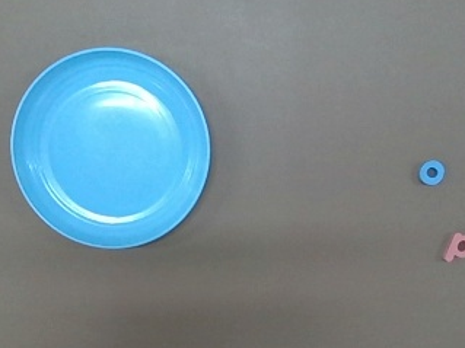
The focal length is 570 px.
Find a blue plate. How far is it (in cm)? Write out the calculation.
Pixel: (111, 136)
Edges: (110, 48), (110, 248)
Apparent span = 248 - 48 = 200 px
Actual span ~ 19.8 cm
Distance = focal length * actual span / apparent span = 570 * 19.8 / 200 = 56.4 cm
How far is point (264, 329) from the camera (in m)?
0.611
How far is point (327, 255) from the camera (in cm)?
59.7
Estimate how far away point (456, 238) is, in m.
0.587
